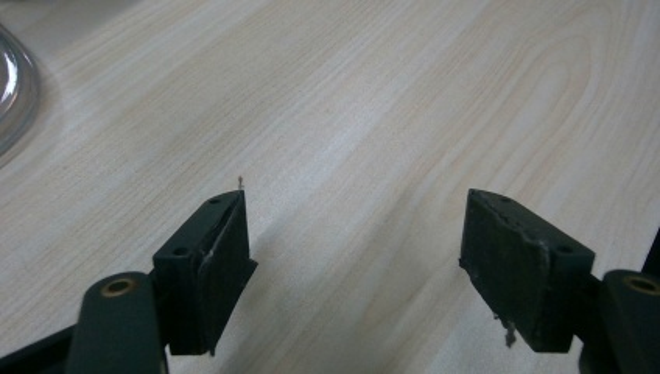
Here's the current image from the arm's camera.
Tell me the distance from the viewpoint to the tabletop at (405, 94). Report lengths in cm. Close to 14.6 cm.
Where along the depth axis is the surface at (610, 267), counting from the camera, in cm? Somewhere near 12.0 cm.
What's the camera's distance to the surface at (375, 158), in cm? 13.2 cm from the camera.
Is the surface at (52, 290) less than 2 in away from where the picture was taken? nope
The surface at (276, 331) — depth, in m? Somewhere near 0.105 m.
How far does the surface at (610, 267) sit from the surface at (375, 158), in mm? ~93 mm
